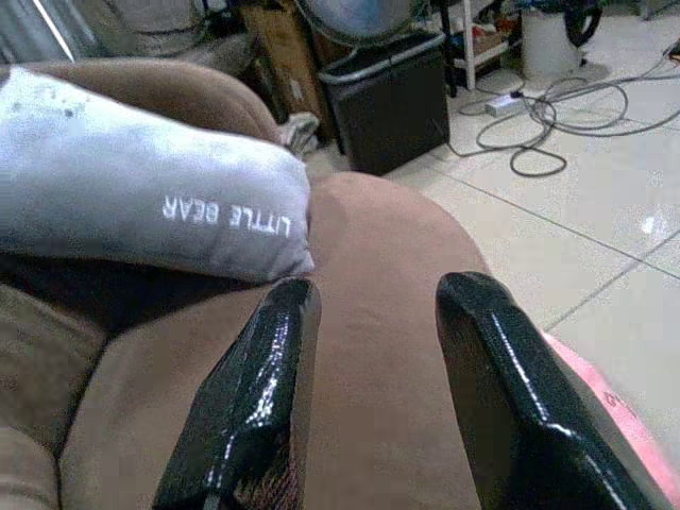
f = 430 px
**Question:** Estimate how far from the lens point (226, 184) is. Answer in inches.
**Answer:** 20.3 inches

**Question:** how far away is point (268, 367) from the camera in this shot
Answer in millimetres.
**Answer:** 65 millimetres

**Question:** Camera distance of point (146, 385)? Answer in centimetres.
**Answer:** 49.5 centimetres

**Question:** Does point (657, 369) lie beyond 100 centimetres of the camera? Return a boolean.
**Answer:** False

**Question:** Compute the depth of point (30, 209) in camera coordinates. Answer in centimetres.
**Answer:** 45.0 centimetres

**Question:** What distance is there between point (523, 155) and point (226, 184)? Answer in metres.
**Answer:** 1.078 metres

